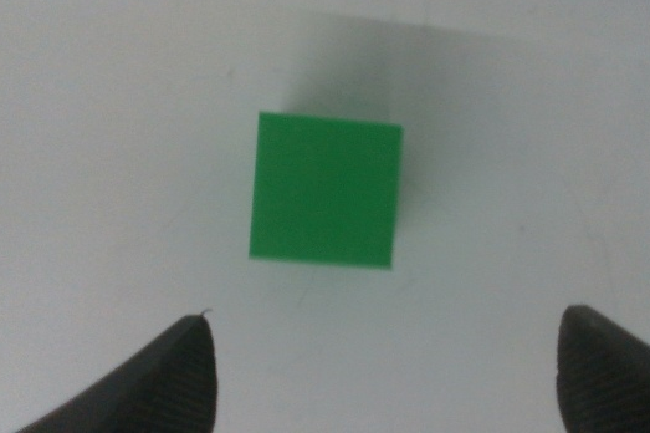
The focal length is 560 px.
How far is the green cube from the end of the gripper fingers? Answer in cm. ~8.3 cm
